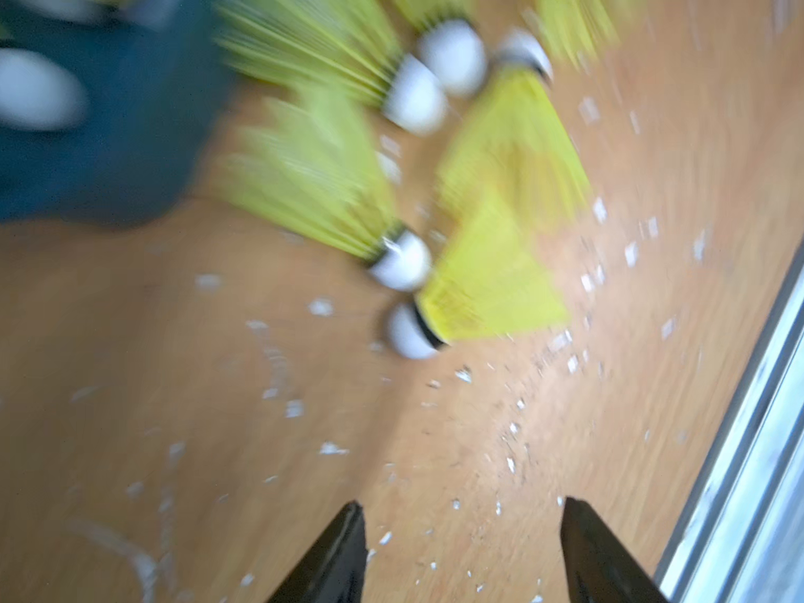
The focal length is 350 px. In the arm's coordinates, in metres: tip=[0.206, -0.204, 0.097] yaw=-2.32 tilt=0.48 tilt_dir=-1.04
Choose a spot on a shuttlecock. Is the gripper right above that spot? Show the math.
Shuttlecock: at (349, 219)
Going straight down, the gripper lands at: (429, 417)
Gap right in the image: about -0.035 m
Gap up in the image: about 0.088 m
Image right, in the arm's axes = (cos(yaw), sin(yaw)) = (cos(-2.32), sin(-2.32)) = (-0.681, -0.732)
Image up, in the arm's axes = (-sin(yaw), cos(yaw)) = (0.732, -0.681)
Move = gap right * image right + gap up * image up = -0.035 * (-0.681, -0.732) + 0.088 * (0.732, -0.681) = (0.088, -0.034) m
New position = tip + move = (0.206, -0.204) + (0.088, -0.034) = (0.294, -0.238) m
Length of the move = sqrt(0.088^2 + (-0.034)^2) = 0.094 m
Lined up (within 0.02 m)? 0.094 >= 0.02, so no
